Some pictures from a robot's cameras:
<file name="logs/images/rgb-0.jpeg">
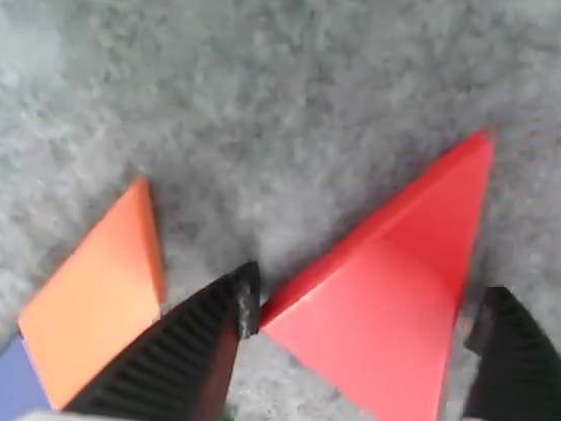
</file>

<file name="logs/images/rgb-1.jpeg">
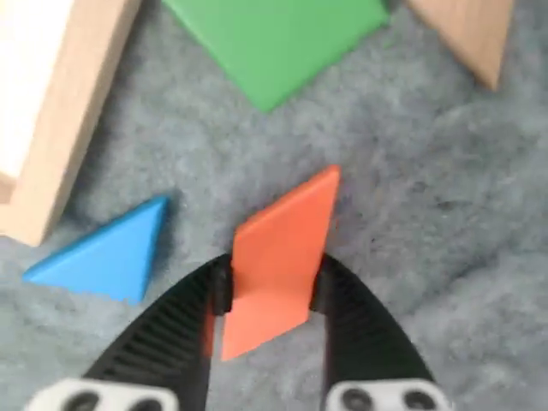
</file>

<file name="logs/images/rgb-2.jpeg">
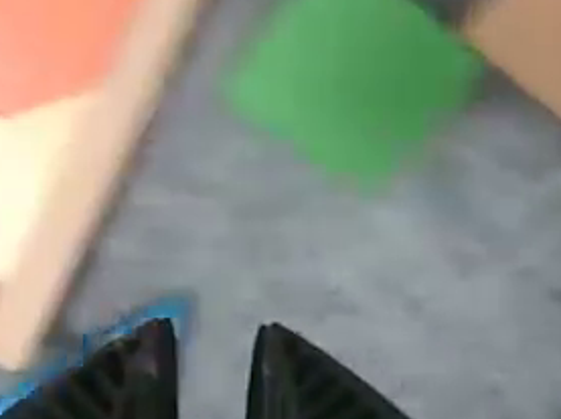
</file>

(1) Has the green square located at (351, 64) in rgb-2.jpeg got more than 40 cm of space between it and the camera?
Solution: no
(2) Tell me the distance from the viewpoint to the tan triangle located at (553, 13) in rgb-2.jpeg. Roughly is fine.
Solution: approx. 17 cm
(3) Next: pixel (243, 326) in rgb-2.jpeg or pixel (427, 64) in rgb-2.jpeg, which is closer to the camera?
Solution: pixel (427, 64) in rgb-2.jpeg
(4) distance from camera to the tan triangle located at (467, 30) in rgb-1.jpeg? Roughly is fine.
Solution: approx. 9 cm
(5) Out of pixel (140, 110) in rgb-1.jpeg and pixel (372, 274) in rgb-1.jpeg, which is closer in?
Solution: pixel (140, 110) in rgb-1.jpeg
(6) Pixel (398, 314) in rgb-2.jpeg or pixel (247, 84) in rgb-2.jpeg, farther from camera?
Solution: pixel (398, 314) in rgb-2.jpeg
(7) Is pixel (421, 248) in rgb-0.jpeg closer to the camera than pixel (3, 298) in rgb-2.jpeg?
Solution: yes
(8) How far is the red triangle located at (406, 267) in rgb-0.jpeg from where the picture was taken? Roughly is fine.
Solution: approx. 11 cm
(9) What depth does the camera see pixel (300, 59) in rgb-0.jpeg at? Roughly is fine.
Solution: approx. 9 cm
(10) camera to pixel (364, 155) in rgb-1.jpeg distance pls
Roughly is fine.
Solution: approx. 10 cm
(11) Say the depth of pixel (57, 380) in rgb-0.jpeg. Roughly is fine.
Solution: approx. 13 cm
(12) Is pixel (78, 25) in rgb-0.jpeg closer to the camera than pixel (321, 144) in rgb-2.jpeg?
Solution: yes
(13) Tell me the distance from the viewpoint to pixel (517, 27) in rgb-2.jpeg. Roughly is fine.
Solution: approx. 17 cm
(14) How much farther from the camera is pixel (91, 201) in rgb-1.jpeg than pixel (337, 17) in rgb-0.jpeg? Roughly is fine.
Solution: 3 cm
